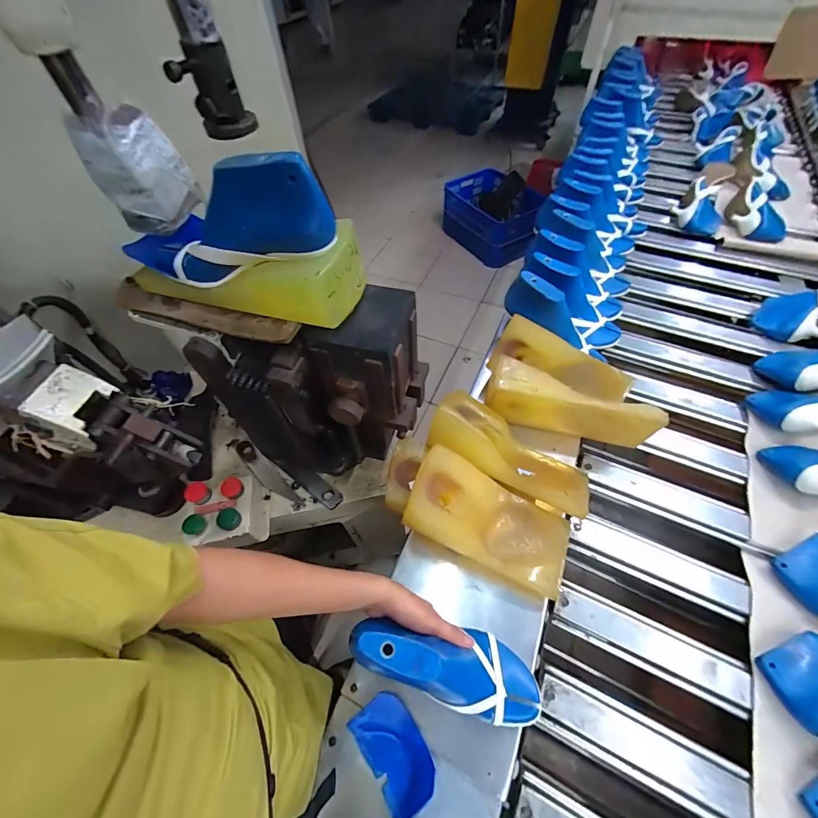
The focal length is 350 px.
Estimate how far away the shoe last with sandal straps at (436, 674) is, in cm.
46.5
